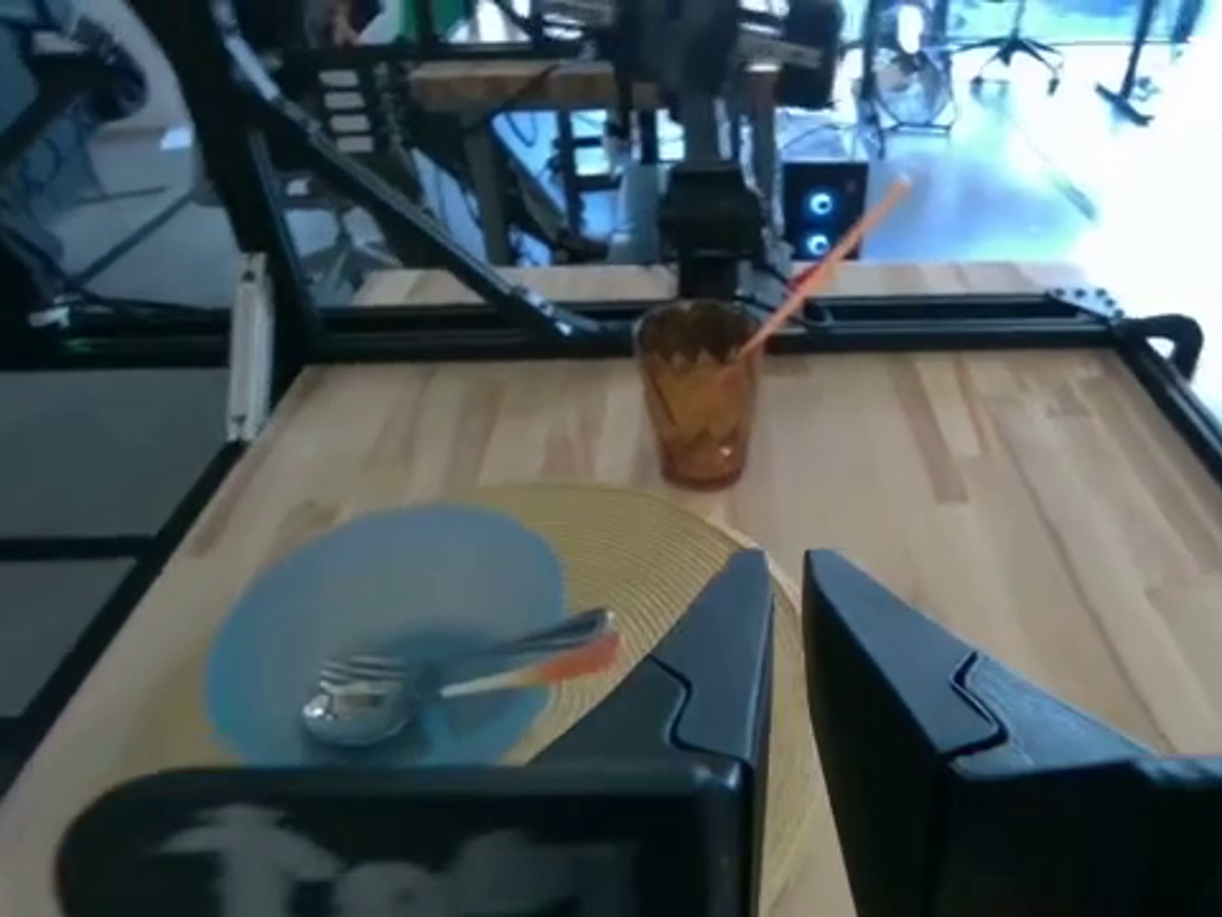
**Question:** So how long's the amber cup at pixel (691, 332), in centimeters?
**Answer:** 12.8cm

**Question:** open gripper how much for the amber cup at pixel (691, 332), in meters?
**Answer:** 0.073m

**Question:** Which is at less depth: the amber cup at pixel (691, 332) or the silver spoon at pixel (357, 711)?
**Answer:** The silver spoon

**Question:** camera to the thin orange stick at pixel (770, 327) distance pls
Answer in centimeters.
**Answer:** 55.2cm

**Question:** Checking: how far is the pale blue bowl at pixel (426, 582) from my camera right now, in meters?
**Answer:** 0.472m

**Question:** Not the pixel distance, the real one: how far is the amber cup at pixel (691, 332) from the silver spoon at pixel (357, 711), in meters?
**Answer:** 0.305m

